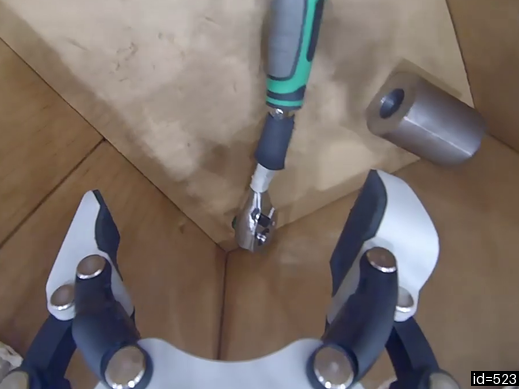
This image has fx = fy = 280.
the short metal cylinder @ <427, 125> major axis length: 65 millimetres.
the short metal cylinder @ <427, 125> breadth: 38 millimetres.
